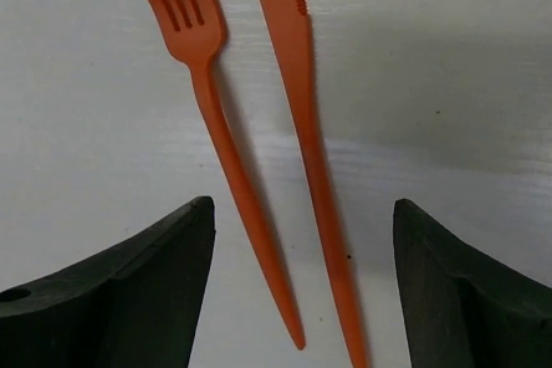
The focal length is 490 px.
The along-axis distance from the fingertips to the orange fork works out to 4.1 cm.
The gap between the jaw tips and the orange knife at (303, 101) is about 3.7 cm.
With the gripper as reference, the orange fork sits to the left.
